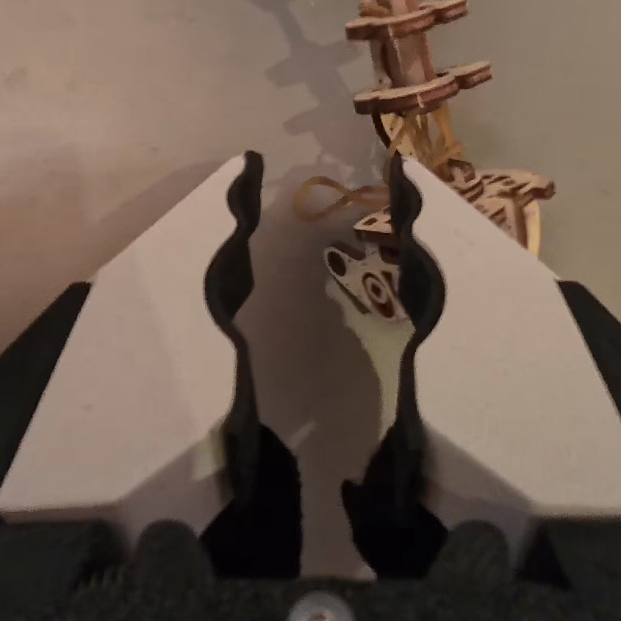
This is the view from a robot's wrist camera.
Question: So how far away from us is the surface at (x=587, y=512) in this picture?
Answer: Maybe 6.5 cm.

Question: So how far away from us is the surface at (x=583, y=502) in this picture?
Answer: Maybe 6.6 cm.

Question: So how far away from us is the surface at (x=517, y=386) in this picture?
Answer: Maybe 7.7 cm.

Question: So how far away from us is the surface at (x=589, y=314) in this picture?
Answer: Maybe 8.7 cm.

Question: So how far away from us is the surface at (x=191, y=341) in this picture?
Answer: Maybe 8.5 cm.

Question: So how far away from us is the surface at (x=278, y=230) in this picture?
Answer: Maybe 18.3 cm.

